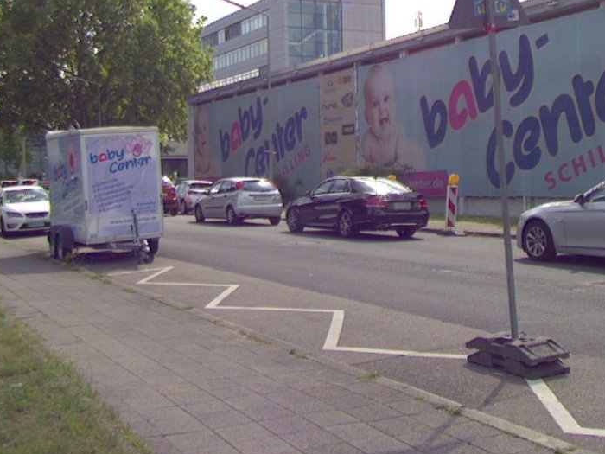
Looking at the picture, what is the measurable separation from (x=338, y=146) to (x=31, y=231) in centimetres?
1952

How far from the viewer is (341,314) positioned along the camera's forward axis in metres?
9.51

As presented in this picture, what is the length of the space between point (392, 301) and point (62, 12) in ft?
187

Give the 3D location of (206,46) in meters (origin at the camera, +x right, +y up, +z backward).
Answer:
(-7.92, 14.33, -69.91)

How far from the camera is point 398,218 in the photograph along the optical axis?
19477mm

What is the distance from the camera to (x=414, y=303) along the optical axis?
9911 millimetres

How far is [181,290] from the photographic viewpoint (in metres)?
12.1

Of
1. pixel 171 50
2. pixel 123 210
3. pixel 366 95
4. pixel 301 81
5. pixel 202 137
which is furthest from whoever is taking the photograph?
pixel 171 50

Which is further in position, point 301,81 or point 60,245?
point 301,81

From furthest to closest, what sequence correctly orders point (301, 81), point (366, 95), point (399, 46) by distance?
point (301, 81)
point (366, 95)
point (399, 46)

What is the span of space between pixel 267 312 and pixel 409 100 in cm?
2835

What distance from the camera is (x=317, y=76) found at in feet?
145

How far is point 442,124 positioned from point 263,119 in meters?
17.3

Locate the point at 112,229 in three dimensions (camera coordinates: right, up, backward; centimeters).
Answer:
(-364, -4, -1634)

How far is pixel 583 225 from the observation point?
13.4 metres

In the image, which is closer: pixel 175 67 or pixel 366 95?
pixel 366 95

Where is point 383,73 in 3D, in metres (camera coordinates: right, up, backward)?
(3.64, 6.71, -38.86)

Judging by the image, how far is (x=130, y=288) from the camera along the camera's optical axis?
11896 millimetres

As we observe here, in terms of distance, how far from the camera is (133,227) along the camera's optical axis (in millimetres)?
16521

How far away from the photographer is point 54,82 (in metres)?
70.4

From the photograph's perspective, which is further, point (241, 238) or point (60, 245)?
point (241, 238)

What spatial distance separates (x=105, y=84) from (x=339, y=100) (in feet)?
89.4

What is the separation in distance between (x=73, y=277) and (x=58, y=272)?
0.76 metres
